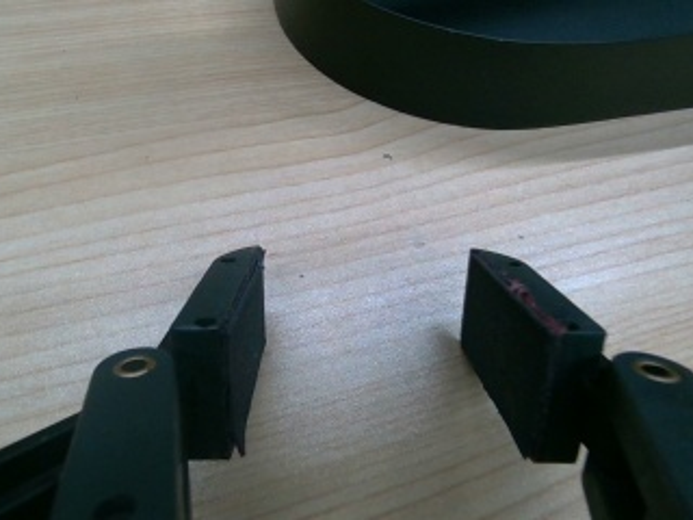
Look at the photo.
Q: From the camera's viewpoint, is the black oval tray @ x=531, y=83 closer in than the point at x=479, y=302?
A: No
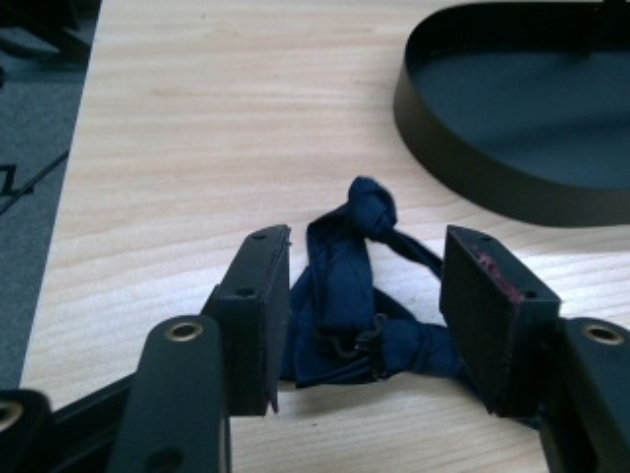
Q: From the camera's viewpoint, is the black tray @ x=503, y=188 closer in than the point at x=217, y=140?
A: Yes
